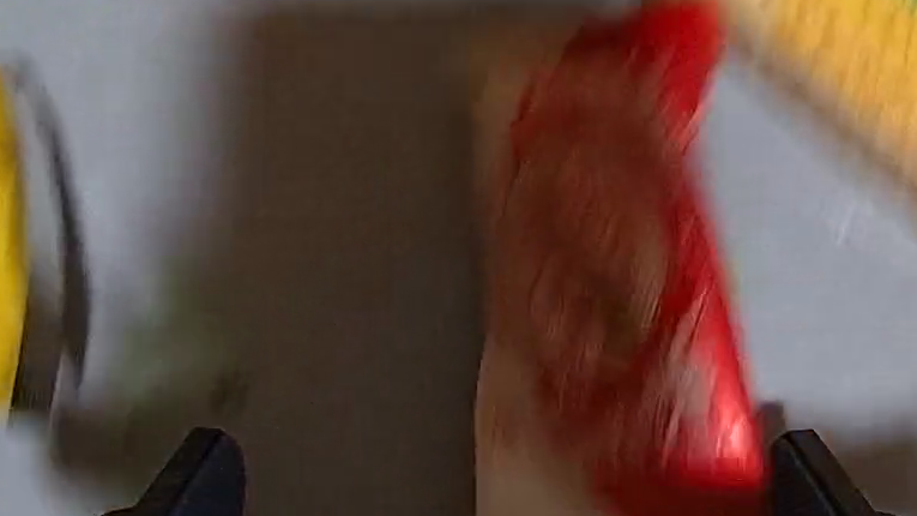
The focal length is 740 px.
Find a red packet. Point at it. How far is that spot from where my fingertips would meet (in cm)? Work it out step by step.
Where the fingertips would meet: pixel (505, 431), depth ≈ 12.9 cm
Red packet: pixel (616, 439), depth ≈ 10.2 cm
Ahead = object depth - fingertip depth = 10.2 - 12.9 = -2.7 cm
Right of the fingertips ≈ 1.6 cm
Down from the fingertips ≈ -0.6 cm
Distance = √(ahead² + right² + down²) = √((-2.7)² + 1.6² + (-0.6)²) = 3.2 cm
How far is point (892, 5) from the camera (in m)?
0.114
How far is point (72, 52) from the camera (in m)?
0.147
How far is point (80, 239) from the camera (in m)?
0.137
